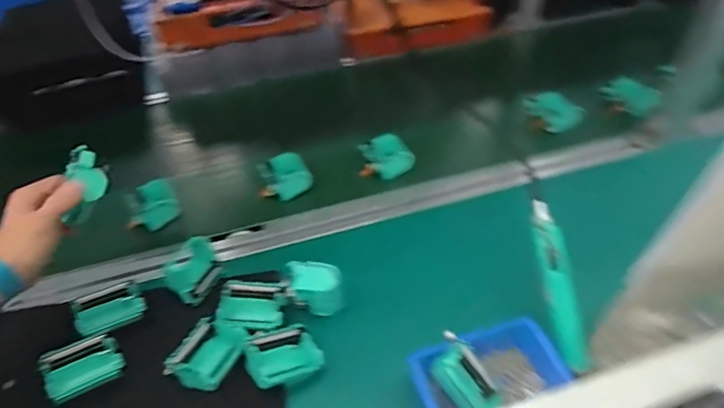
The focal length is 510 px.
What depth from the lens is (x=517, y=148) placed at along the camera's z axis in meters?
1.050

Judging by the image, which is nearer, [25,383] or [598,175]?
[25,383]

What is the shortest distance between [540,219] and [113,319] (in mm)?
522

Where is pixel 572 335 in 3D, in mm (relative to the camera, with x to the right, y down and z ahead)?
(232, 145, 564)

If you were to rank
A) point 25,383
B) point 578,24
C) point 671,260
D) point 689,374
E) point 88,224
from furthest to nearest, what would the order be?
point 578,24, point 88,224, point 25,383, point 671,260, point 689,374

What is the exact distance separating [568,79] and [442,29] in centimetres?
42.0

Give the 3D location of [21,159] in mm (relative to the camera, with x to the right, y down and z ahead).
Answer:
(-655, -86, 983)

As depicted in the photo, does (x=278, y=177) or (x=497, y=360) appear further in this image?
(x=278, y=177)

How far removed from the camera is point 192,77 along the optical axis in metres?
1.021

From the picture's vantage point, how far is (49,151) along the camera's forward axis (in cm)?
97.6

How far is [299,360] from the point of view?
549 millimetres

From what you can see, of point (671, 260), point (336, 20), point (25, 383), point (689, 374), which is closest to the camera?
point (689, 374)

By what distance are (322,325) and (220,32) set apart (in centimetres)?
65.7

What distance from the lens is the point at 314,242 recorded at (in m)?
0.727

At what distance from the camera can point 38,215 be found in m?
0.501

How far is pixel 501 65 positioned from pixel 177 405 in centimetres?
107.9

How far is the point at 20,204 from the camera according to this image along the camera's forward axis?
51.1cm

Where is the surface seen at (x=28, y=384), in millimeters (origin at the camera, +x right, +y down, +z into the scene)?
(-370, 200, 565)

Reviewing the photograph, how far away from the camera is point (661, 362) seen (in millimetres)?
445

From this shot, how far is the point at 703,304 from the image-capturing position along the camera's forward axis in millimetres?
532

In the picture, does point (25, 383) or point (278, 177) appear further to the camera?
point (278, 177)

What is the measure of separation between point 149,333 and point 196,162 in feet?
0.969

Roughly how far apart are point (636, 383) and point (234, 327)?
1.326 feet
